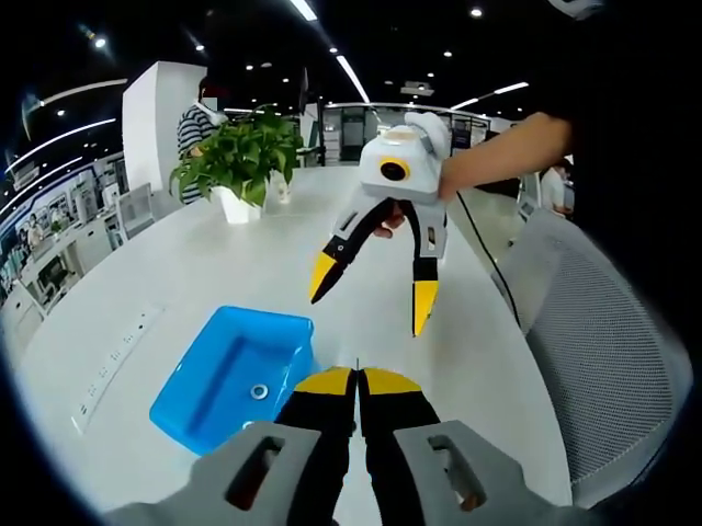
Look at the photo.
Q1. How much distance separates the camera from the spot at (x=418, y=204)?
A1. 21.9 cm

Q2. Could you work out the distance between the spot at (x=520, y=300) and the spot at (x=347, y=287)?
A2. 28.9 cm

Q3. Estimate depth: the spot at (x=275, y=316).
A3. 23.2 cm

Q4. Camera distance of the spot at (x=409, y=335)?
A4. 27.2 cm

Q5. Which is further into the scene, the spot at (x=463, y=159) or the spot at (x=520, y=300)?
A5. the spot at (x=520, y=300)

Q6. Tell me the distance from the camera to the spot at (x=267, y=205).
A6. 77.8 cm

